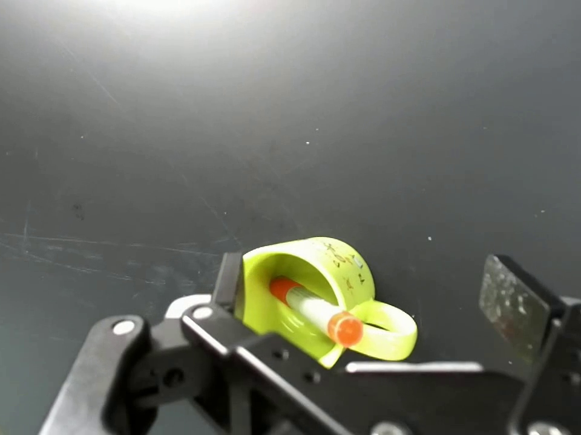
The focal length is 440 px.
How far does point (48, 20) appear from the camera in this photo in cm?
46.0

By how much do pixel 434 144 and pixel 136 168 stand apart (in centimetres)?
27.3

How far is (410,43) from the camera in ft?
1.088

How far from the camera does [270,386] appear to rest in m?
0.084

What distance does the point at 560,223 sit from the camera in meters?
0.302

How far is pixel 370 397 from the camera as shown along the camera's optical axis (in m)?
0.078

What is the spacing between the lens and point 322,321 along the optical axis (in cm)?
23.8

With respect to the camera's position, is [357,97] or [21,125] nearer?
[357,97]

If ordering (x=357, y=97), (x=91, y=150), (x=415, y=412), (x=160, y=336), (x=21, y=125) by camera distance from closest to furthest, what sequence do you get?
(x=415, y=412), (x=160, y=336), (x=357, y=97), (x=91, y=150), (x=21, y=125)

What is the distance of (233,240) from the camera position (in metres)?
0.391

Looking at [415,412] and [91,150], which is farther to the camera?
[91,150]

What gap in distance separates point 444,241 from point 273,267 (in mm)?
129

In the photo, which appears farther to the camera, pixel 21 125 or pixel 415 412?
pixel 21 125

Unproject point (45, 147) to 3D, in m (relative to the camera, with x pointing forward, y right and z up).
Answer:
(0.467, -0.260, 0.075)

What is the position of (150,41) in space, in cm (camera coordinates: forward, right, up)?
(41.5, -13.1, 16.5)

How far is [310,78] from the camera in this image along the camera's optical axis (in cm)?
36.1

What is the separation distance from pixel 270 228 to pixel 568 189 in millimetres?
219

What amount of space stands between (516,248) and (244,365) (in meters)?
0.278

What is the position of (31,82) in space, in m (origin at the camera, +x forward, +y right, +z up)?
(0.472, -0.277, 0.145)

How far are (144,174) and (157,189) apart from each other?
0.83 inches

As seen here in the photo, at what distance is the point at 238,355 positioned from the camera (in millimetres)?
91

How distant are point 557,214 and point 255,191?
0.226m

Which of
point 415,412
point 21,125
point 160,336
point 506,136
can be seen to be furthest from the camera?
point 21,125
